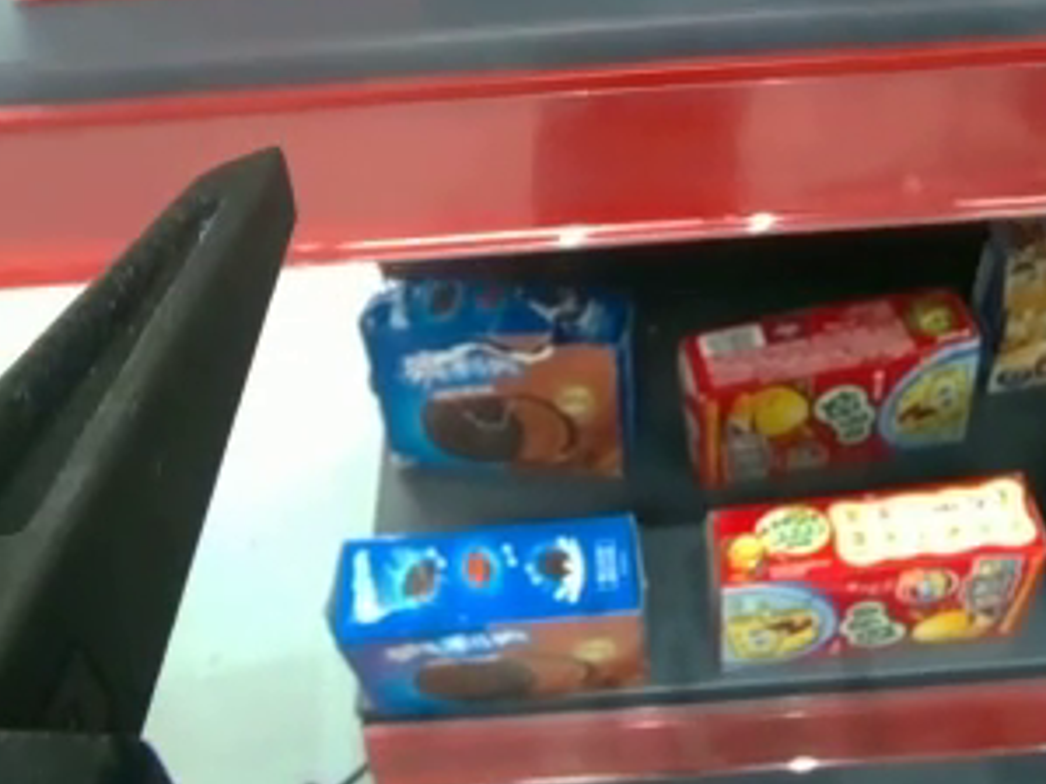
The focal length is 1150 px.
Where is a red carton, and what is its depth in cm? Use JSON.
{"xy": [834, 386], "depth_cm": 55.5}
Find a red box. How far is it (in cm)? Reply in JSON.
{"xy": [904, 565], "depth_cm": 48.4}
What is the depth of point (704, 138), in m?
0.24
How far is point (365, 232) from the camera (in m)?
0.25
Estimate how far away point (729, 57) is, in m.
0.24
